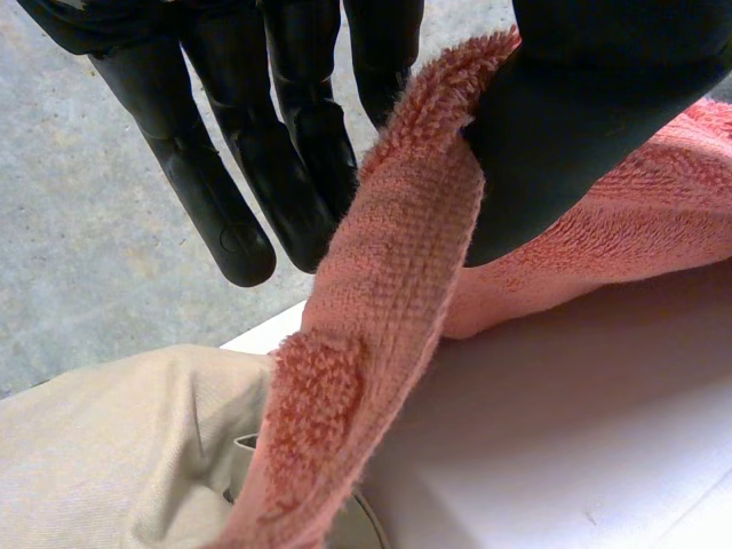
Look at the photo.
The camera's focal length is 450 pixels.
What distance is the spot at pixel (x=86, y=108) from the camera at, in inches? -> It's roughly 20.6 in from the lens.
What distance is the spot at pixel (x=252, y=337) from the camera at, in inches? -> It's roughly 23.8 in from the lens.
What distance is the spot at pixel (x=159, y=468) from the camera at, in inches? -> It's roughly 8.1 in from the lens.
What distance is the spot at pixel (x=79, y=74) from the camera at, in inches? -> It's roughly 20.3 in from the lens.
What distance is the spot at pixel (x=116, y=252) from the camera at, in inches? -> It's roughly 22.0 in from the lens.
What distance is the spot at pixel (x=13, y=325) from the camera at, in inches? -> It's roughly 20.9 in from the lens.
